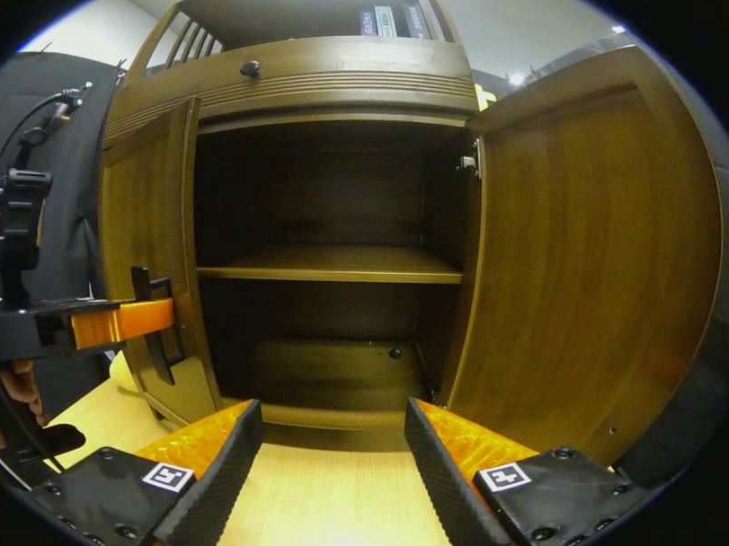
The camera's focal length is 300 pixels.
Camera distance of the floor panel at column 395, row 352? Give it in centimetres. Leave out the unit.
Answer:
65.6
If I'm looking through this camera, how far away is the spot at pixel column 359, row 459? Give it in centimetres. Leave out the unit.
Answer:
41.5
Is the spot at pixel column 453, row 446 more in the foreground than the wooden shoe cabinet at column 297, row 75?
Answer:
Yes
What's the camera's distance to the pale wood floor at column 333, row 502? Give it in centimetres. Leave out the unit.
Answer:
30.9
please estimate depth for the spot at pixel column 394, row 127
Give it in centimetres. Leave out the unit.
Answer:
33.8
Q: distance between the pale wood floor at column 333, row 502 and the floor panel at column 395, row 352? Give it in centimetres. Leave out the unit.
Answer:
41.2
